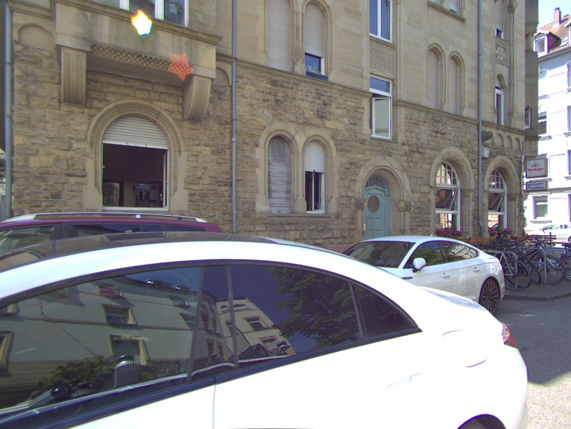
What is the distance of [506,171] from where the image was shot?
1582 cm

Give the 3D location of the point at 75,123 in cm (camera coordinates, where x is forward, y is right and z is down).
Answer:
(694, -422, -176)

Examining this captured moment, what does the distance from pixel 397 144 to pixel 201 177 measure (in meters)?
6.96

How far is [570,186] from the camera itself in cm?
3045

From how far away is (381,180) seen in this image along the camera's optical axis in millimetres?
12225

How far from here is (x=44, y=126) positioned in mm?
6676

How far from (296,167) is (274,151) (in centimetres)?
73

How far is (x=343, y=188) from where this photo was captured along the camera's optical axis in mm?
10703

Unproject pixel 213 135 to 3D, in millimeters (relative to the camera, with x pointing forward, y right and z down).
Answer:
(8537, -1759, -1843)

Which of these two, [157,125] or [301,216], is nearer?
[157,125]

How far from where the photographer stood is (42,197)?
21.7 ft

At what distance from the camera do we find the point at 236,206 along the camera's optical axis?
880cm

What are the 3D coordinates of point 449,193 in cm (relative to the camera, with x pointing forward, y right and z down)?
(1454, 669, -82)

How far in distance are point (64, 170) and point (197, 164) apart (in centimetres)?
272

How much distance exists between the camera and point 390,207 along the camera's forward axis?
1222 centimetres

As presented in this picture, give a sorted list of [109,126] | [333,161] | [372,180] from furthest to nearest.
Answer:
[372,180] → [333,161] → [109,126]

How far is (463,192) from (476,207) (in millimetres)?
955

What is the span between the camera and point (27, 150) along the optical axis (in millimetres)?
6507

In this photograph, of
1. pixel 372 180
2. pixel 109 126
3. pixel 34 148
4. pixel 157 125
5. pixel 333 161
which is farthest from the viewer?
pixel 372 180

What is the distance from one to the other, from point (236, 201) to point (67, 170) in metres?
3.69

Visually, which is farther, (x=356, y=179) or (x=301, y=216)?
(x=356, y=179)

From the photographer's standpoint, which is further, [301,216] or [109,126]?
[301,216]

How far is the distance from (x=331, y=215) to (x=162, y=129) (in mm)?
5191
